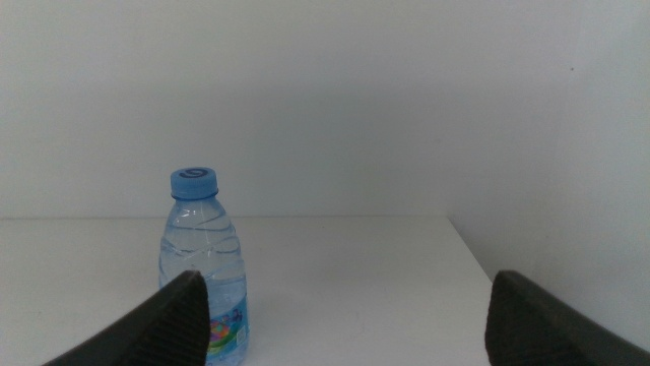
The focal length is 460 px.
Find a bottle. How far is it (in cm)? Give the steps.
Position in the image: (199, 242)
Opposite edges: (160, 269), (243, 264)
Size in pixels = √((243 − 160)² + (269 − 264)²) = 83 px
Physical size ≈ 5.9 cm
Depth = focal length × physical size / size in pixels = 460 × 5.9 / 83 = 32.7 cm
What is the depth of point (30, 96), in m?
0.573
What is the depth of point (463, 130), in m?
0.613
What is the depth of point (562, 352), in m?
0.085
